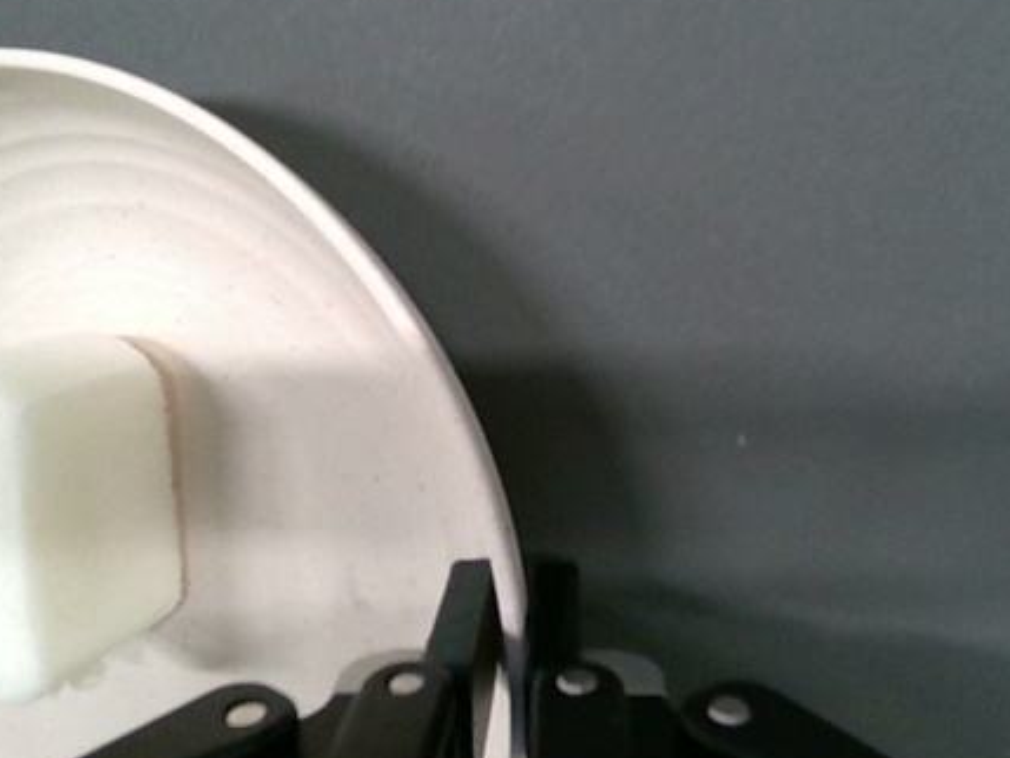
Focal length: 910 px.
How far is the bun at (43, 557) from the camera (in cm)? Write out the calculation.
True size ≈ 6.2 cm
Opposite edges: (2, 348), (68, 681)
Apparent size = √((68 − 2)² + (681 − 348)²) = 339 px
Depth = focal length × true size ÷ apparent size = 910 × 6.2 ÷ 339 = 16.6 cm
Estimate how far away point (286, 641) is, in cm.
19.1
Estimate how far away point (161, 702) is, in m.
0.204
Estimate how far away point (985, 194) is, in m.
0.135
